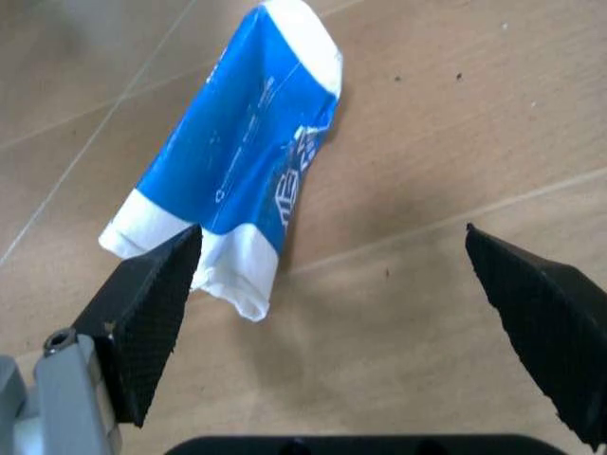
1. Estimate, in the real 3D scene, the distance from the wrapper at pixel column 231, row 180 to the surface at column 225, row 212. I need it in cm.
1.2cm
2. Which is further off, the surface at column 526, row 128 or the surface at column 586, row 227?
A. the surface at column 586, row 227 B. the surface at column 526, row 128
B.
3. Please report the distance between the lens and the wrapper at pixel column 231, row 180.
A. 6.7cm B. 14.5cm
B.
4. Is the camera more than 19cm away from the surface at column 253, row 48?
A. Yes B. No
B.
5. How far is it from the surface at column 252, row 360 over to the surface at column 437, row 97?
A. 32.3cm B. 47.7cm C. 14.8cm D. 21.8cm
C.
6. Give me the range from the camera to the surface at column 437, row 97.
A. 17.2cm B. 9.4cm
A.
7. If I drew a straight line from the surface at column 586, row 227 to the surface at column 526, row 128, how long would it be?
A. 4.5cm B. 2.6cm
A.
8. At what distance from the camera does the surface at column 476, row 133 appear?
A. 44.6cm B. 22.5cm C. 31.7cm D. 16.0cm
D.
